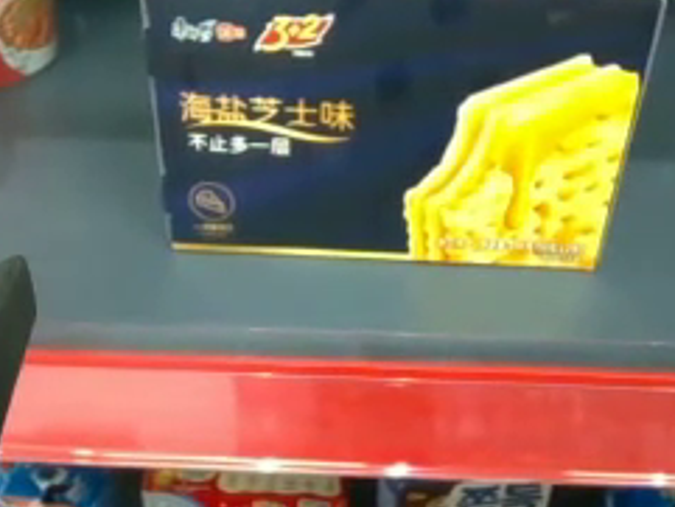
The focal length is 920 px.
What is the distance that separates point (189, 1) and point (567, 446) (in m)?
0.174

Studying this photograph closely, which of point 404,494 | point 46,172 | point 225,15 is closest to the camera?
point 225,15

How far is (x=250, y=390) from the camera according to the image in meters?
0.273

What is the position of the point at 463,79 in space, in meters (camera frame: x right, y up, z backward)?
(0.037, 0.050, -0.275)

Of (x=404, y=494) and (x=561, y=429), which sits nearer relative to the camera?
(x=561, y=429)

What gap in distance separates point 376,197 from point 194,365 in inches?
3.13

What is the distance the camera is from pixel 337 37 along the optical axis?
27.1 centimetres

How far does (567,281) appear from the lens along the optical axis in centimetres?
30.4

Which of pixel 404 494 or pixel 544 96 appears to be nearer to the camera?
pixel 544 96

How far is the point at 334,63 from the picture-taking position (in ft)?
0.903

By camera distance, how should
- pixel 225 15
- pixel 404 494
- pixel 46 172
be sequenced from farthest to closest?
1. pixel 404 494
2. pixel 46 172
3. pixel 225 15

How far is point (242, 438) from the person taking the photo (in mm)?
280

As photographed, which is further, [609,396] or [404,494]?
[404,494]

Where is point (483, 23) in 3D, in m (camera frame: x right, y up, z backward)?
(0.041, 0.064, -0.265)

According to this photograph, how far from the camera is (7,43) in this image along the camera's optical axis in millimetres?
414

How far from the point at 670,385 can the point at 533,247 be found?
0.205 ft

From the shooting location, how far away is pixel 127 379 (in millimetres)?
273

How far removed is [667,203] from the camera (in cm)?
34.7

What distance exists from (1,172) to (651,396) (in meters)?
0.253

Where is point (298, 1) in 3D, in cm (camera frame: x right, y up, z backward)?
(-1.1, 7.1, -26.6)

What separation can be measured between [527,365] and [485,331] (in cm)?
1.7

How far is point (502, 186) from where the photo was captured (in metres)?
0.291

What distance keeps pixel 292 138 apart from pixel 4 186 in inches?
5.07
